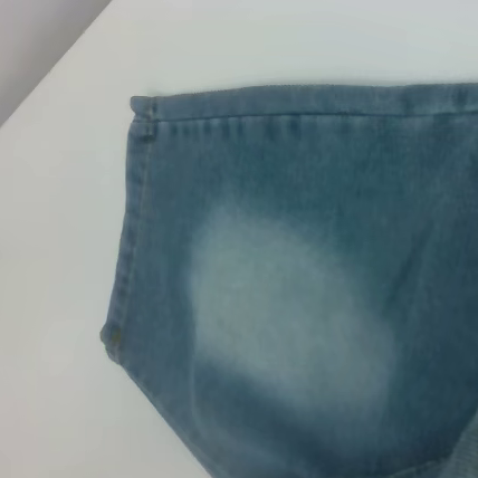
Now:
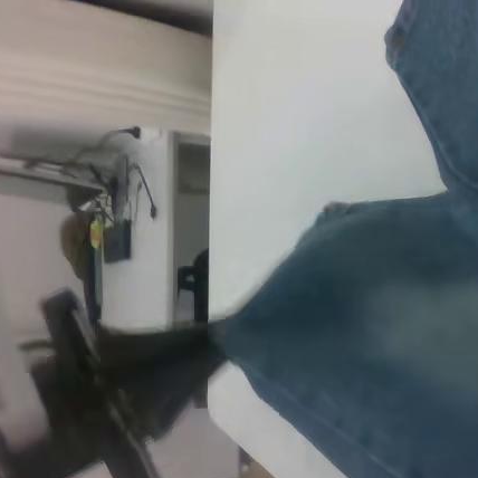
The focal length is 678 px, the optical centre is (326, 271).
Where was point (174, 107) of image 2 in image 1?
out of view
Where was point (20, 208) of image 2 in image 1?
out of view
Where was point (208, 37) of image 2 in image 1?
out of view
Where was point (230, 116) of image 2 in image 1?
out of view
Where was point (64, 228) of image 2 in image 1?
out of view
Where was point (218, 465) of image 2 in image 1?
out of view
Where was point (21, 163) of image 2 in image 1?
out of view
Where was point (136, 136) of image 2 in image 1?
out of view
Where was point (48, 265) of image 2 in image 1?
out of view
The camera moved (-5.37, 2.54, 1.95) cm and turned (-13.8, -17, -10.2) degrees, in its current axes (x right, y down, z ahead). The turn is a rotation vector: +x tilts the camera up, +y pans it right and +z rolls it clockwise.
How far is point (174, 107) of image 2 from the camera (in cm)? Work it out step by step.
In image 1: out of view, so can't triangulate
Depth ≈ 103.5 cm
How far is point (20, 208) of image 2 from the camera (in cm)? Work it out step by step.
In image 1: out of view, so can't triangulate
Depth ≈ 276.5 cm
